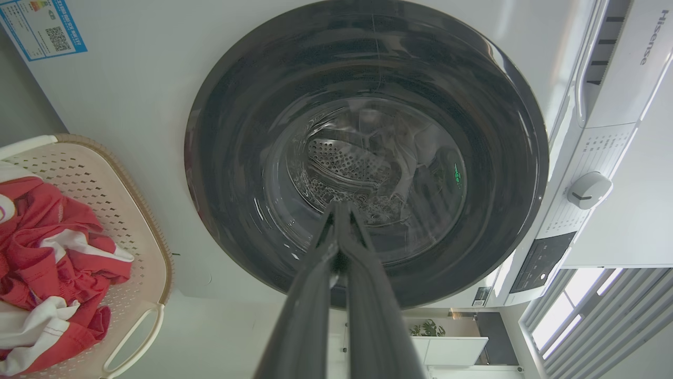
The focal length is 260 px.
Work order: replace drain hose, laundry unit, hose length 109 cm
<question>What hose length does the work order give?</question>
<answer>The work order gives a hose length of 109 cm.</answer>
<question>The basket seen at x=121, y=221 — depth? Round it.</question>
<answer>The depth is 39 centimeters.</answer>
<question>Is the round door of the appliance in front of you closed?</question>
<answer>Yes, it's closed.</answer>
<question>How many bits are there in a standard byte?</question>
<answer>Eight bits</answer>
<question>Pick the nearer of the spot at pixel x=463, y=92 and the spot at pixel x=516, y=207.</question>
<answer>Going with the spot at pixel x=463, y=92.</answer>
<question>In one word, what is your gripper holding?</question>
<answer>Nothing</answer>
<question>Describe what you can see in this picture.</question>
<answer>A tilted view shows a white Hisense front-loading washing machine with a dark round door, beside a pale basket of red and white clothes, with a gripper in the foreground.</answer>
